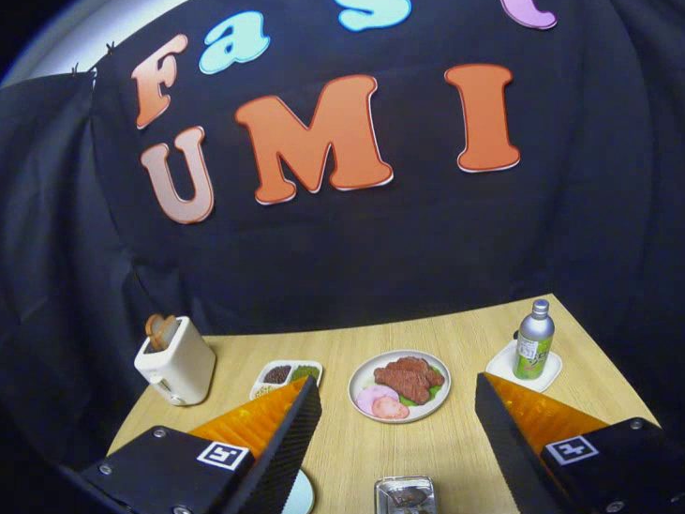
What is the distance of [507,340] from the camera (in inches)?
22.68

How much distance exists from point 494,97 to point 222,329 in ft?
3.802

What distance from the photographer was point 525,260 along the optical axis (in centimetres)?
71.0

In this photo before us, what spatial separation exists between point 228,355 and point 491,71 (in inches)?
41.87

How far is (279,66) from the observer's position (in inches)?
23.70

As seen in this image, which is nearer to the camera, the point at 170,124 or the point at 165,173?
the point at 170,124

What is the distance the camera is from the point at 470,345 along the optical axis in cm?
60.2

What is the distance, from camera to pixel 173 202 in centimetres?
83.3

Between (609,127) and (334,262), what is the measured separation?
2.794 ft

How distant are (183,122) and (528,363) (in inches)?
41.38

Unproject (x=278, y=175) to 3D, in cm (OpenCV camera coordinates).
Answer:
(-16.4, -22.7, 73.0)

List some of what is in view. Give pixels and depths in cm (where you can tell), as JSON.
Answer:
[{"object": "wire cutlery holder", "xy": [405, 500]}, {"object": "green bottle", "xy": [534, 340], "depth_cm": 39.8}, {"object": "pale blue plate", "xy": [296, 500]}, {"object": "small side-dish tray", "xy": [285, 374], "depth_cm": 64.3}]

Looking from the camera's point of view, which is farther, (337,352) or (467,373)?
(337,352)

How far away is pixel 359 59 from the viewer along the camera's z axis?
56.6cm

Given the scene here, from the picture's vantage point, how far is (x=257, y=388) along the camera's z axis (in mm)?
612

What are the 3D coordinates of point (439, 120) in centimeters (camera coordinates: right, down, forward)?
(20.4, -35.3, 60.1)

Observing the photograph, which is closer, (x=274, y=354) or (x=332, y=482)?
(x=332, y=482)

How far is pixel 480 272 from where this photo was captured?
0.745 m
